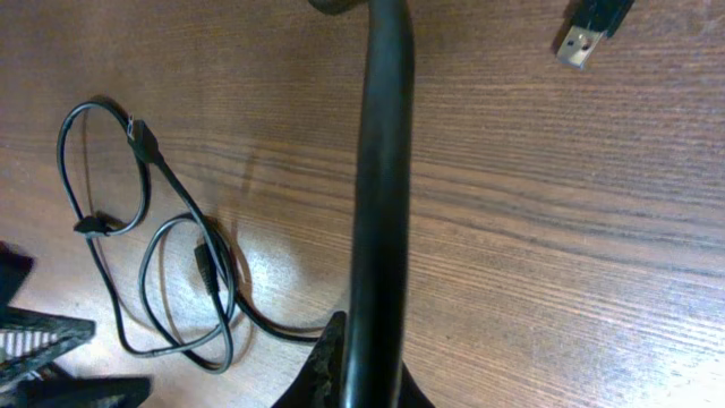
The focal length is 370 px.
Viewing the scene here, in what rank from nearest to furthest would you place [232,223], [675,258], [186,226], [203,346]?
[675,258], [232,223], [186,226], [203,346]

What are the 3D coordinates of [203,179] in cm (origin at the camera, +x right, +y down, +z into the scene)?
(-12.0, -1.8, 28.2)

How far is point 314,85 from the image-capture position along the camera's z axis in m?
0.21

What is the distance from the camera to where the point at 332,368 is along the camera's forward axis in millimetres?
66

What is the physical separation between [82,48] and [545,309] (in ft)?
1.40

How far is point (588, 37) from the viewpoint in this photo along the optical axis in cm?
14.0

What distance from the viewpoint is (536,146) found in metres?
0.16

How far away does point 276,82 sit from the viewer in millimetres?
225

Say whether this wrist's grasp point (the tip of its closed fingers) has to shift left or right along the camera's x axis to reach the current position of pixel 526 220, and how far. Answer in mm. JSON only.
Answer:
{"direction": "right", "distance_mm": 76}

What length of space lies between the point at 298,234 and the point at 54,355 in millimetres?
222

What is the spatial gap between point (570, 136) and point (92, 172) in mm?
427

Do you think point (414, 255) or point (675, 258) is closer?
point (675, 258)

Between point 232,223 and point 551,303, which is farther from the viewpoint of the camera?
point 232,223

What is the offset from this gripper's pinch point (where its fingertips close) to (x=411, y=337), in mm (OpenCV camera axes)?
(30, 43, 117)

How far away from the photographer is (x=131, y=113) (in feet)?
1.04

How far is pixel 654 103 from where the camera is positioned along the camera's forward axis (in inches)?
5.29

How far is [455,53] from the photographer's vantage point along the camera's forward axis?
16.7cm

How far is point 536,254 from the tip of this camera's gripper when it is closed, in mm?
109

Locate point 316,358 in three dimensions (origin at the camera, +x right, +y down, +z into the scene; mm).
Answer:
(-8, 30, 69)

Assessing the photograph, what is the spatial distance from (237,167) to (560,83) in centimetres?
20.2

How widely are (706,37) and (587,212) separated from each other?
0.07 m

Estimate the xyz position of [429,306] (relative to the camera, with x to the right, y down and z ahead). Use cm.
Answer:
(3.9, 5.7, 20.2)

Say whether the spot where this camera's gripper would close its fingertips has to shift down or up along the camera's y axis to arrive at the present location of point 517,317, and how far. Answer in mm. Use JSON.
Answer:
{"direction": "down", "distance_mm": 21}

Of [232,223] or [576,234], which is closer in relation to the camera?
[576,234]

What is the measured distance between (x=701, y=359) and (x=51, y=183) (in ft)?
1.93

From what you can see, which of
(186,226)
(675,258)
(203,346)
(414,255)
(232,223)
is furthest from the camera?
(203,346)

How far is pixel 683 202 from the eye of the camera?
0.445ft
